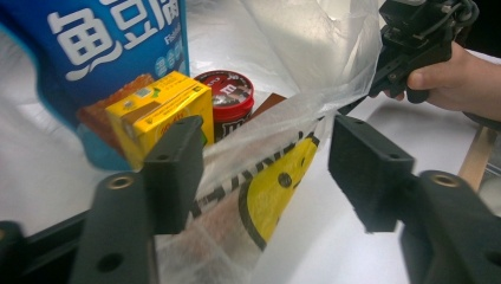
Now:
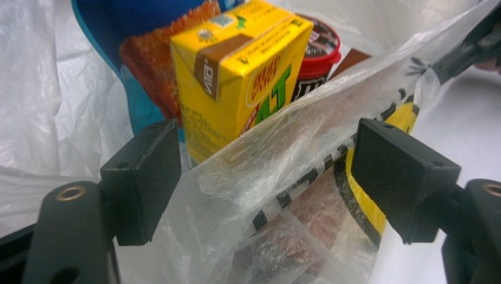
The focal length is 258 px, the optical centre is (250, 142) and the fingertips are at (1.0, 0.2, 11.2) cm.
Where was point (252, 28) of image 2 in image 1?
[163, 96]
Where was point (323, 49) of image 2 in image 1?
[236, 98]
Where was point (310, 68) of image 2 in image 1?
[226, 113]
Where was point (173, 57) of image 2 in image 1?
[110, 119]
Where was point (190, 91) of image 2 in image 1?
[125, 140]
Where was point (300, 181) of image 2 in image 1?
[210, 199]
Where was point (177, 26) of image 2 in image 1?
[116, 96]
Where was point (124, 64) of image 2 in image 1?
[81, 123]
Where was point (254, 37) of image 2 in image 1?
[162, 103]
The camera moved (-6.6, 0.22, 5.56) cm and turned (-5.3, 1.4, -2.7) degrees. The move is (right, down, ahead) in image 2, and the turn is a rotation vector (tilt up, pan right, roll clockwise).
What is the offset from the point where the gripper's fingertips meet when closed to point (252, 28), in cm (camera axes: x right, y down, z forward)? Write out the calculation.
In image 1: (163, 96)
Lens distortion: small
Without the rotation = (163, 96) rotated by (5.3, -1.4, 2.7) degrees = (157, 66)
Parallax in x = 157 - 252 = -95 px
Pixels from centre = 157 - 250 = -93 px
Depth = (focal length * move right - pixels from centre * move ahead) / parallax = (258 * (-6.6) - (-93) * 5.56) / (-95) = (-1702.8 - (-517.08)) / (-95) = -1185.72 / (-95) = 12.5 cm
Right of the camera = (x - centre x) * depth / focal length = (252 - 250) * 12.5 / 258 = 0.1 cm
Down from the camera = (y - centre y) * depth / focal length = (28 - 142) * 12.5 / 258 = -5.5 cm
From the fingertips = (right, down, depth) - fingertips = (0.1, -5.5, 12.5) - (1.0, 0.2, 11.2) = (-0.9, -5.7, 1.3) cm
Between the fingers? no
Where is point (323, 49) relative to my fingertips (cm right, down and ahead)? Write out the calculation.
In image 1: (236, 98)
Lens distortion: small
Without the rotation = (236, 98) rotated by (5.3, -1.4, 2.7) degrees = (232, 72)
Parallax in x = 232 - 323 = -91 px
Pixels from centre = 232 - 250 = -18 px
Depth = (focal length * move right - pixels from centre * move ahead) / parallax = (258 * (-6.6) - (-18) * 5.56) / (-91) = (-1702.8 - (-100.08)) / (-91) = -1602.72 / (-91) = 17.6 cm
Right of the camera = (x - centre x) * depth / focal length = (323 - 250) * 17.6 / 258 = 5.0 cm
Down from the camera = (y - centre y) * depth / focal length = (49 - 142) * 17.6 / 258 = -6.3 cm
From the fingertips = (right, down, depth) - fingertips = (5.0, -6.3, 17.6) - (1.0, 0.2, 11.2) = (4.0, -6.5, 6.4) cm
Between the fingers? no
